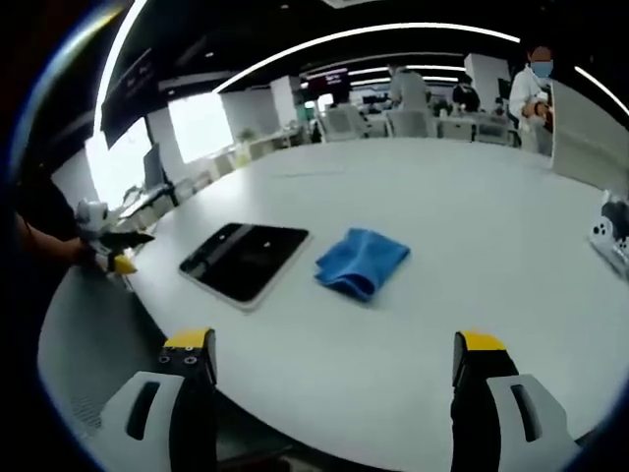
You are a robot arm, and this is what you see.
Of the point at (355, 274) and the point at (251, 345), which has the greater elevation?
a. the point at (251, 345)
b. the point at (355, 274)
b

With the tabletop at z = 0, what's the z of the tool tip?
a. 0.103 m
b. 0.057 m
b

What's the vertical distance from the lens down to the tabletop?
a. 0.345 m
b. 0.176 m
b

